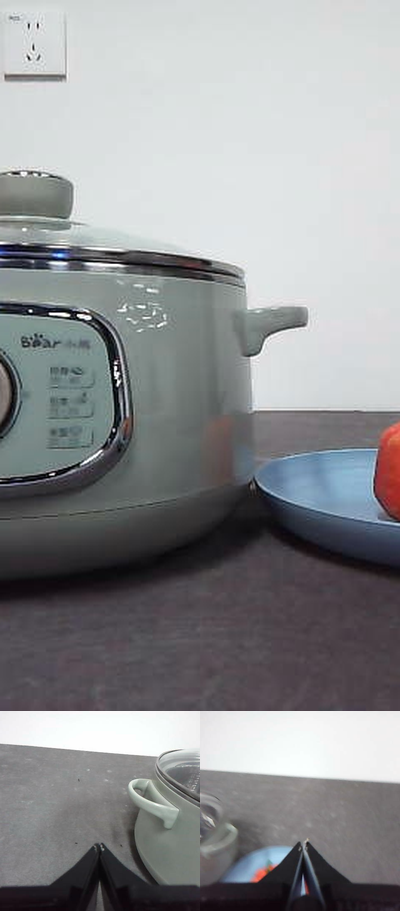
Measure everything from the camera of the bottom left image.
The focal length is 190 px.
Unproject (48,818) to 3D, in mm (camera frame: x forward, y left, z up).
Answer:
(351, 96, -14)

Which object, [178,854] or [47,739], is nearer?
[178,854]

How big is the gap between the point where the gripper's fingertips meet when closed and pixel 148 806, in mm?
81

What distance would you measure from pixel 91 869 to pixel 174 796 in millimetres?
129

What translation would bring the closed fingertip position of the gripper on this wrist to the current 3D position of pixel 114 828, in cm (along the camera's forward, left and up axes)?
(21.1, -2.7, -0.5)

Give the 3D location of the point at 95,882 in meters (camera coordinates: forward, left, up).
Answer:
(0.110, 0.003, -0.042)

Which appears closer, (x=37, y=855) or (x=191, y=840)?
(x=191, y=840)

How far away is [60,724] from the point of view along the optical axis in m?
0.685

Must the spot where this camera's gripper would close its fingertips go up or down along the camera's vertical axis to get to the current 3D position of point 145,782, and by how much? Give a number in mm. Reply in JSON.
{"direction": "up", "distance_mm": 63}

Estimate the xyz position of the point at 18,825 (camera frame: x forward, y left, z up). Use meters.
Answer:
(0.327, 0.140, -0.026)

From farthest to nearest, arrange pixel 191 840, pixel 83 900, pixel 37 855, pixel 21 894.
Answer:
pixel 37 855
pixel 191 840
pixel 83 900
pixel 21 894

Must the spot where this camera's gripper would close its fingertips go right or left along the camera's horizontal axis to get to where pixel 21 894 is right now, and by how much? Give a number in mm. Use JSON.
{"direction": "left", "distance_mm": 22}

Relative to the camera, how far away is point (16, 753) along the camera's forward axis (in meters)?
0.636

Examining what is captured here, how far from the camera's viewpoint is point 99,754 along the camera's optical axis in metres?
0.706

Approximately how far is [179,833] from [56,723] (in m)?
0.640

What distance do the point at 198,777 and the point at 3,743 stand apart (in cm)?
67.9

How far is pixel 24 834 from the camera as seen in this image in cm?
30.9

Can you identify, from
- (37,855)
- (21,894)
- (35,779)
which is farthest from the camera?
(35,779)

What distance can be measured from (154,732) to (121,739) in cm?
13.0

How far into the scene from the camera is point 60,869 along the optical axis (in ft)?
0.850

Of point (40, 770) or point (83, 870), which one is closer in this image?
point (83, 870)

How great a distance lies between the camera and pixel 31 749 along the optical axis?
68.8 centimetres

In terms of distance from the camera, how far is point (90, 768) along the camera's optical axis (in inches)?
22.77

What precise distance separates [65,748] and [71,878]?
2.351 feet

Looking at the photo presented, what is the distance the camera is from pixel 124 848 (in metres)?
0.304

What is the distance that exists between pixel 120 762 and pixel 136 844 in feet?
1.412

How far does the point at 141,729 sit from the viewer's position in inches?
28.49
